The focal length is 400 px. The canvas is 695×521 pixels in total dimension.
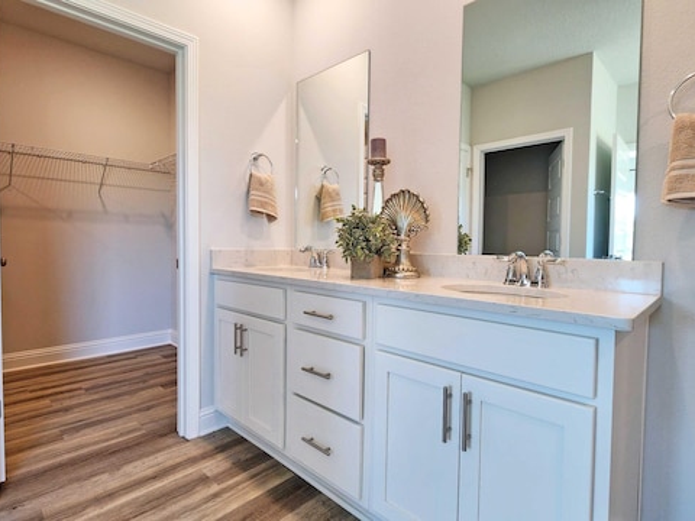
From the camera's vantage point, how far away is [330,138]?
230 centimetres

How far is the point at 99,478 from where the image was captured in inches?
67.5

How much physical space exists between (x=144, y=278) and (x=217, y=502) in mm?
2649

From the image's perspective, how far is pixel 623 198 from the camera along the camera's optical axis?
1.35 metres

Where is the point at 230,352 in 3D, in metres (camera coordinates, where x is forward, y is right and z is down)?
(2.04, -0.60, 0.47)

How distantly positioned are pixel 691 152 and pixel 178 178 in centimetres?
209

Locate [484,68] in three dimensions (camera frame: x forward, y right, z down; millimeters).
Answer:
(1687, 575, -810)

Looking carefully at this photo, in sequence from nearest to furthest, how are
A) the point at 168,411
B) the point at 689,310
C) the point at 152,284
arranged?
the point at 689,310, the point at 168,411, the point at 152,284

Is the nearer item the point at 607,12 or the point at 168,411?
the point at 607,12

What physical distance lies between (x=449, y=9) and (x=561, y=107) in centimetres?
68

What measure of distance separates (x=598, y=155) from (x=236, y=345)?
174 centimetres

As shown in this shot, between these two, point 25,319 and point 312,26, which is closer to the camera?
point 312,26

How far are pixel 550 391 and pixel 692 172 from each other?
739mm

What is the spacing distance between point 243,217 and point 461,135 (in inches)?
50.2

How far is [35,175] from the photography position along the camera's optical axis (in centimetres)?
308

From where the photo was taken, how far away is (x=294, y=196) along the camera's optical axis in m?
2.51

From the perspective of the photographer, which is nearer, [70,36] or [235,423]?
[235,423]

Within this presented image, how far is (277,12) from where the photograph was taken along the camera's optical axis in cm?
242

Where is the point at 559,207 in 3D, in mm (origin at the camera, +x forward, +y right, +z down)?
(1522, 802, -201)

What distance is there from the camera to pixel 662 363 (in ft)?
4.10

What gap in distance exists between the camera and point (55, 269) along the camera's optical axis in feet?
10.5

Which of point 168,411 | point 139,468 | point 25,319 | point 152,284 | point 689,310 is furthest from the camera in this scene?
point 152,284

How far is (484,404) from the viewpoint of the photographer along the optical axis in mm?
1089
